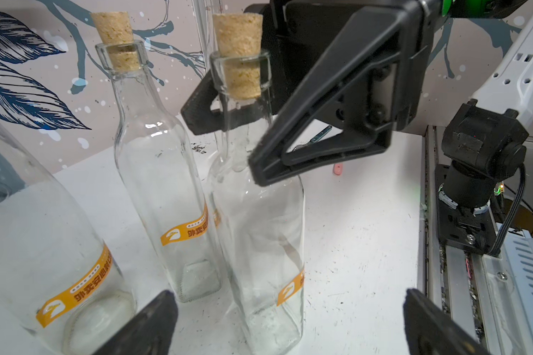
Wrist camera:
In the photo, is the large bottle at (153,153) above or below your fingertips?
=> Above.
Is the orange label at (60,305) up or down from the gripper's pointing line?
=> Down.
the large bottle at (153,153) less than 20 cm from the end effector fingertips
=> Yep.
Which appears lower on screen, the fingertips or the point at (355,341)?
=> The point at (355,341).
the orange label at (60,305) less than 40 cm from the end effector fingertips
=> Yep.
